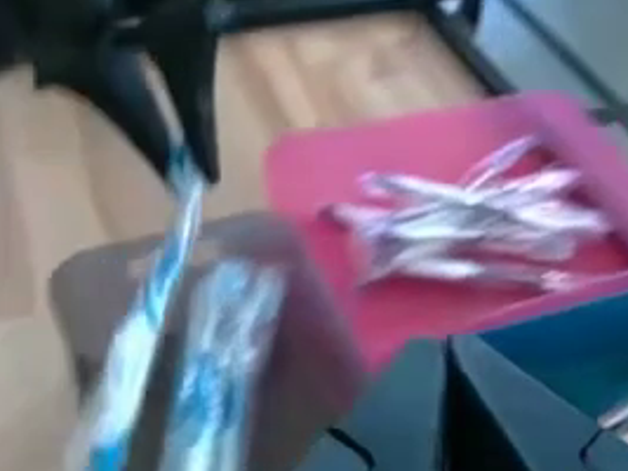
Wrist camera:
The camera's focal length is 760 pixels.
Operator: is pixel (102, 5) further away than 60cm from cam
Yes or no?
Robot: no
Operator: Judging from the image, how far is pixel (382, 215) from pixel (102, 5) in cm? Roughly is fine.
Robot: 29cm
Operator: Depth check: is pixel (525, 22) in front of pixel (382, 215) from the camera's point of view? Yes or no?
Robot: no
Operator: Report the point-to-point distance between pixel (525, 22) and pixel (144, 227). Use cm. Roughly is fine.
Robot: 217cm
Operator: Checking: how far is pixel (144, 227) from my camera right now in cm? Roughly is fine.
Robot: 56cm
